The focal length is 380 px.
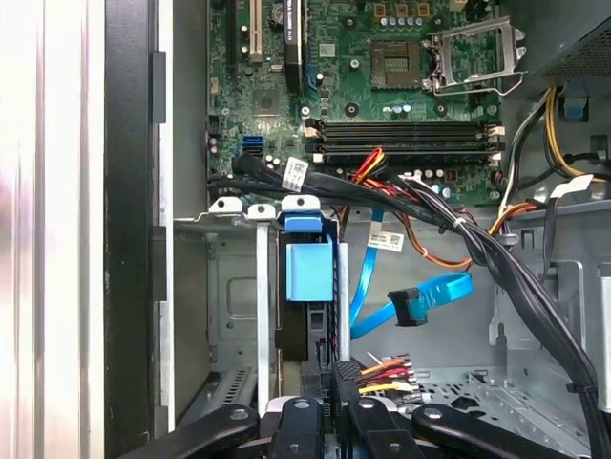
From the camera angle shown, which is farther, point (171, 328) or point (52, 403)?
point (52, 403)

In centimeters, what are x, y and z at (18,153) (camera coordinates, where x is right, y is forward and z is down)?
(-25.3, 33.3, -7.1)

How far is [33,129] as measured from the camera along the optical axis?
334 millimetres

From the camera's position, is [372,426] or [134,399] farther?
[134,399]

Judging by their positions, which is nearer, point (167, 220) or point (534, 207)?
point (167, 220)

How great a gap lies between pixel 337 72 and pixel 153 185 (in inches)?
8.52

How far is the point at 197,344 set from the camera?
0.277 metres

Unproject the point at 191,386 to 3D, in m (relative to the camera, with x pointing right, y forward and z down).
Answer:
(-0.075, 0.252, 0.102)

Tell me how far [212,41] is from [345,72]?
11.6 cm

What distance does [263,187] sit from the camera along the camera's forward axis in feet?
0.836

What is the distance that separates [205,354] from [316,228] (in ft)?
0.612

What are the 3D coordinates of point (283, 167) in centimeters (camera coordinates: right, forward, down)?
(-1.7, 31.3, -5.4)

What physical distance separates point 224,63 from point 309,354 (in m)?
0.254

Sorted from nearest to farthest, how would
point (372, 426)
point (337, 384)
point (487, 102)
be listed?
point (372, 426) → point (337, 384) → point (487, 102)

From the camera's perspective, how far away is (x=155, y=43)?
0.162 m

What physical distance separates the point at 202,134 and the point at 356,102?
0.129 meters

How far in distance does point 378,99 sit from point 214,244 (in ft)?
0.607

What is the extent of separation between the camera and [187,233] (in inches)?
10.26

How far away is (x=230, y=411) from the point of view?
0.106 metres

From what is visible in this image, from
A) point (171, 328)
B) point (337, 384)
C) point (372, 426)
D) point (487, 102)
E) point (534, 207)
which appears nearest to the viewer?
point (372, 426)

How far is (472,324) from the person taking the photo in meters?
0.328

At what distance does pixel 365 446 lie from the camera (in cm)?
9.2

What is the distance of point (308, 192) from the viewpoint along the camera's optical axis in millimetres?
245
